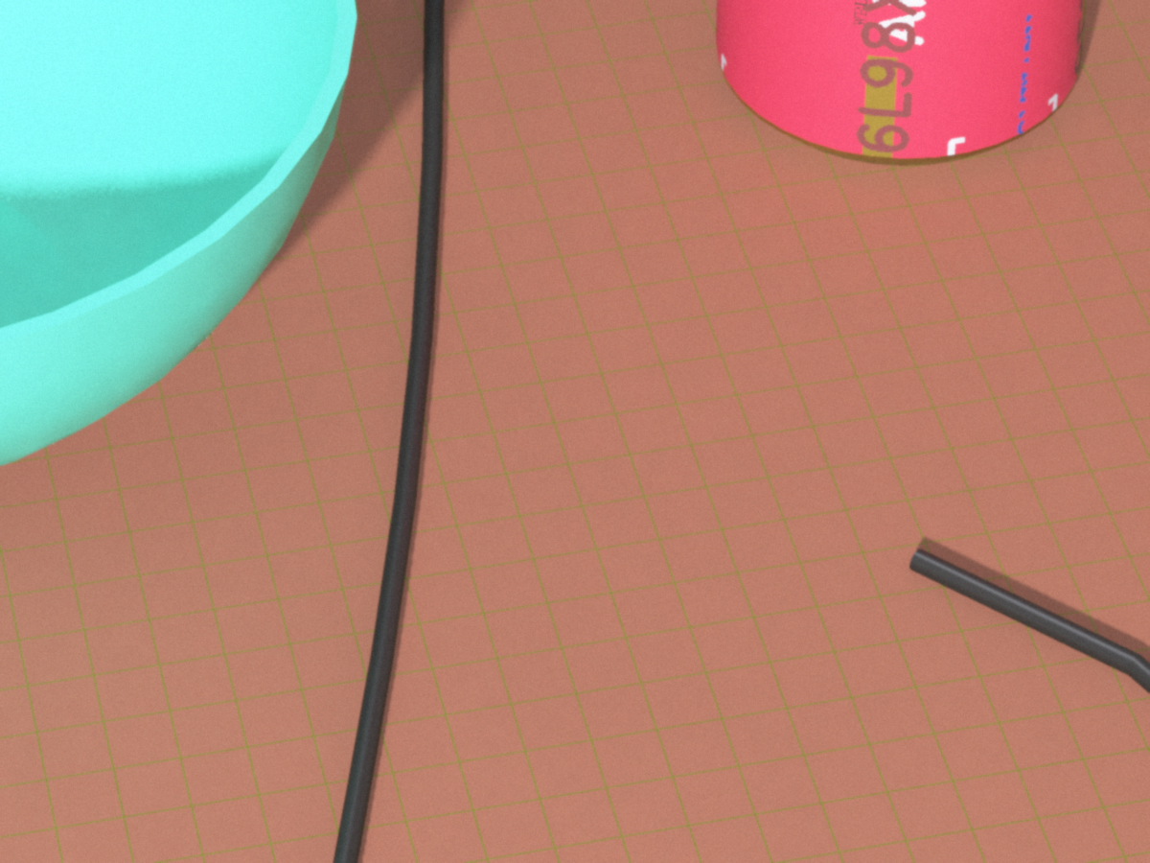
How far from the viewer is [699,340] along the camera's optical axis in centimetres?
80.1

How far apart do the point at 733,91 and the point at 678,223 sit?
0.034 metres

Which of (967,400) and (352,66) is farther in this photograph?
(352,66)

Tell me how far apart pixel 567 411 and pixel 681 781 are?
87mm

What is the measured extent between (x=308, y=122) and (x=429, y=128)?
9.5 centimetres

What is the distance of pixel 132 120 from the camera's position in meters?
0.823

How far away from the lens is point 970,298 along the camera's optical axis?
80.9 centimetres

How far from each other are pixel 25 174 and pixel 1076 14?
0.187 m

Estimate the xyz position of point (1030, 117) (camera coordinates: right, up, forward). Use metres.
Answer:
(0.081, 0.055, 0.834)

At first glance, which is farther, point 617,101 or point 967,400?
point 617,101

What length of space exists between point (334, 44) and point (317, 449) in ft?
0.225

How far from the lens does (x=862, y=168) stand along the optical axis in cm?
83.6

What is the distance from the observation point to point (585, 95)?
0.851m

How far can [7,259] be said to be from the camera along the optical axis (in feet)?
2.661

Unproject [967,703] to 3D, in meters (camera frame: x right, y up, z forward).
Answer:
(0.061, -0.042, 0.737)

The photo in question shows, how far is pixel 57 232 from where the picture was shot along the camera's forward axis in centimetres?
81.6

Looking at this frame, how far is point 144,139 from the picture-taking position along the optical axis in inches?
32.28

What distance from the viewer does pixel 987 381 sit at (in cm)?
79.3

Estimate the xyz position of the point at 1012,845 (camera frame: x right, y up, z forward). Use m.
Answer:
(0.066, -0.063, 0.714)
